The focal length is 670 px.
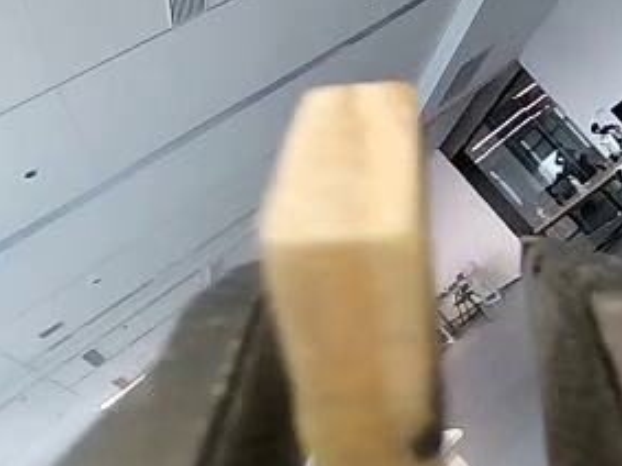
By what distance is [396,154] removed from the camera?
73 mm

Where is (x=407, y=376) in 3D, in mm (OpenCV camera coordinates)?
(10, 15, 69)

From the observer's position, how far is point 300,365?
7.0 centimetres

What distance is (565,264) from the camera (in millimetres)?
78

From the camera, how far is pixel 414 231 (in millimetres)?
64

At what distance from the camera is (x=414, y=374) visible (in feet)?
0.226

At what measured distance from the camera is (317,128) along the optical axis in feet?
0.258

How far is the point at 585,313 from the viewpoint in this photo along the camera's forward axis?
6.8 cm

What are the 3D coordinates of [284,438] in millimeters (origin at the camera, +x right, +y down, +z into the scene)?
(-3, 24, 81)

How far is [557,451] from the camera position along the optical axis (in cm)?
8.1

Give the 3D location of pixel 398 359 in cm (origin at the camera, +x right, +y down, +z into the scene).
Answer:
(0.9, 1.3, 6.8)

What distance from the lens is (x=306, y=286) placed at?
6.6 cm
